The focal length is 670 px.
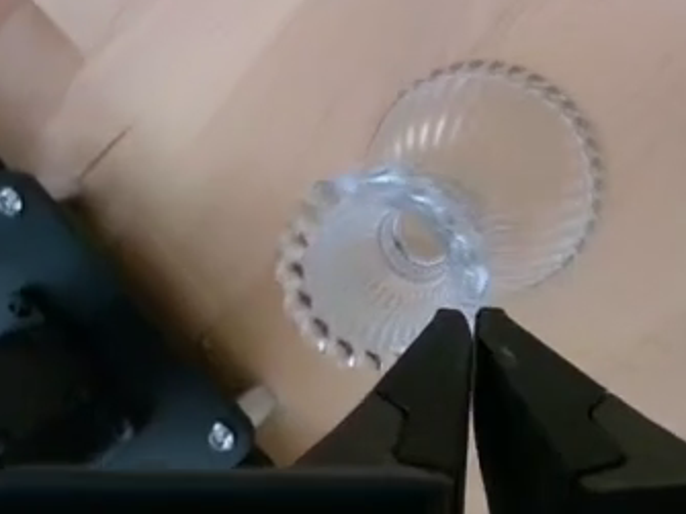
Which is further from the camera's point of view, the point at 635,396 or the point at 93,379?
the point at 93,379

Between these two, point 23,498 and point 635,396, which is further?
point 635,396

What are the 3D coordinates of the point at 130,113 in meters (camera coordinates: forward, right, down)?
(0.228, -0.071, -0.048)

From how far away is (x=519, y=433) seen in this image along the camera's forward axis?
0.074 metres

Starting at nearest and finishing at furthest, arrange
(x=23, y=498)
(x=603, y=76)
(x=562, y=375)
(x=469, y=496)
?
(x=23, y=498) → (x=562, y=375) → (x=603, y=76) → (x=469, y=496)

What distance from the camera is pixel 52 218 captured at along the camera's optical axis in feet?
0.741

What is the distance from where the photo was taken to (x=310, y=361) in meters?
0.231

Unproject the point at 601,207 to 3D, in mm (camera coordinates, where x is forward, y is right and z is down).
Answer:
(180, 72, -14)

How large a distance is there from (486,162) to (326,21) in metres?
0.063

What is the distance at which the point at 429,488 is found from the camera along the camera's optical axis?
0.035 meters

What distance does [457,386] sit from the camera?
76 millimetres

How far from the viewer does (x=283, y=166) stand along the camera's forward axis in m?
0.212

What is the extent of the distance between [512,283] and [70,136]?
16.1 cm

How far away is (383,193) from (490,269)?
1.55 inches

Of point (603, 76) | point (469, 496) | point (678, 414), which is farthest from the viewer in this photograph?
point (469, 496)

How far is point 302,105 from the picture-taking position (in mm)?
204

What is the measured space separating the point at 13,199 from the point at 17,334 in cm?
4.4

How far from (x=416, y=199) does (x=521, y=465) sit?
0.130m

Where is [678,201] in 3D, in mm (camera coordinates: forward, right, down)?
(172, 91, -15)

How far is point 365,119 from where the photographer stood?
19.7cm

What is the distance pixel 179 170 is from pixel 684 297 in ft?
0.536

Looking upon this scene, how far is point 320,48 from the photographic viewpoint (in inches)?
7.71
